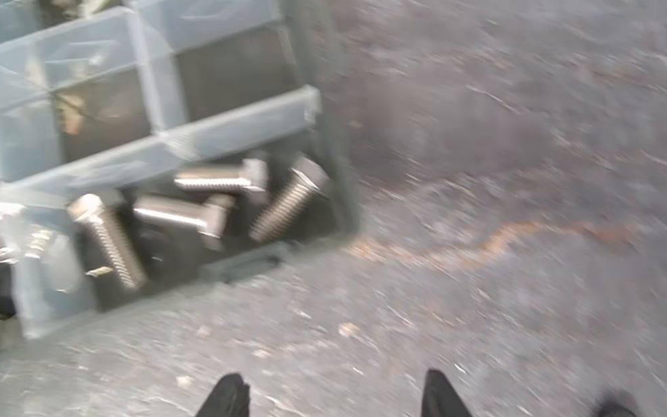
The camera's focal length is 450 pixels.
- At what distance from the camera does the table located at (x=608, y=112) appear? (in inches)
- 10.1 inches
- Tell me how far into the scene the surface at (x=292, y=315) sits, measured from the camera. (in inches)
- 9.8 inches
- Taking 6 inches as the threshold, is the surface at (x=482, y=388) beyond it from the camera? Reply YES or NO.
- YES
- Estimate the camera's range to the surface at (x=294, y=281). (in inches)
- 9.9 inches
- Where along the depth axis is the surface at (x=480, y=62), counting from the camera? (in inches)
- 10.2 inches
